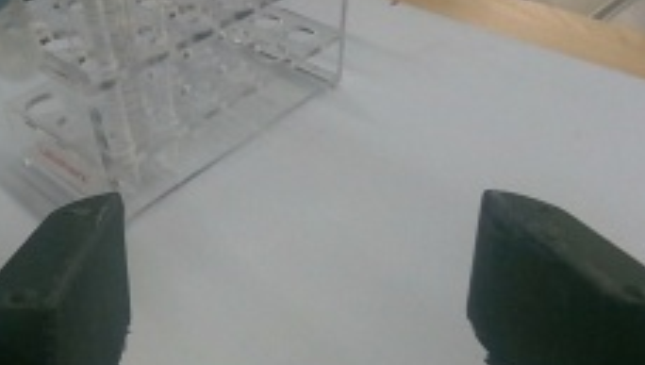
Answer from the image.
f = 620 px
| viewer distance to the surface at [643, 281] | 7.9 cm. |
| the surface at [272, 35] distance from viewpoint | 32.5 cm. |
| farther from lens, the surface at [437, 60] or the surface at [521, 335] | The surface at [437, 60]. |
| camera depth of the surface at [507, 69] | 36.6 cm. |
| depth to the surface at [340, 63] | 33.8 cm. |
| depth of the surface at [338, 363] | 21.1 cm. |
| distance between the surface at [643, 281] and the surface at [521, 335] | 2.0 cm. |
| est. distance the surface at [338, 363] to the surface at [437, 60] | 21.7 cm. |
